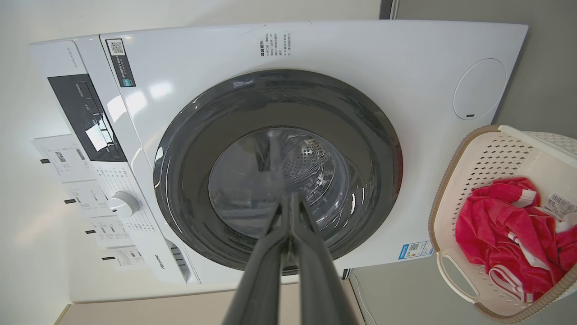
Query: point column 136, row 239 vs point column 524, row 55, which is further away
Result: Point column 136, row 239
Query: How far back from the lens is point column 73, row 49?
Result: 12.7 in
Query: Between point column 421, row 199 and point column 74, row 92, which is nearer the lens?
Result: Point column 74, row 92
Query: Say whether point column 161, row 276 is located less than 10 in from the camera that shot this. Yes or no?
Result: No
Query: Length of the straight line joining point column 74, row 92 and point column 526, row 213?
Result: 30.9 in
